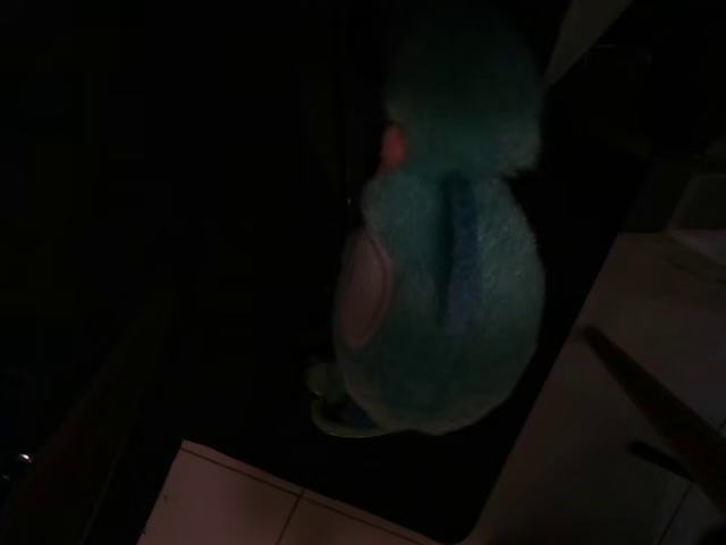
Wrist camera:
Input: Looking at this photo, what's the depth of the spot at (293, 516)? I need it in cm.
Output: about 79.0 cm
